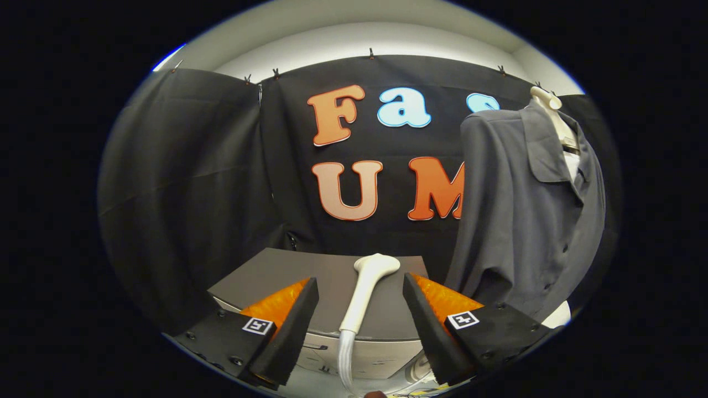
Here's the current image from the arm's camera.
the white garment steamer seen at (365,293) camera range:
31.2 cm
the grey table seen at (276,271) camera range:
41.4 cm
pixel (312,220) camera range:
108.2 cm
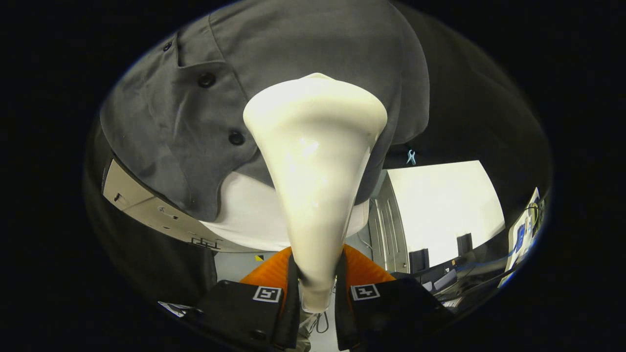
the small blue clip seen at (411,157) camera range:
93.3 cm
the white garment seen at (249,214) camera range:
23.7 cm
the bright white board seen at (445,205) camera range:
37.7 cm
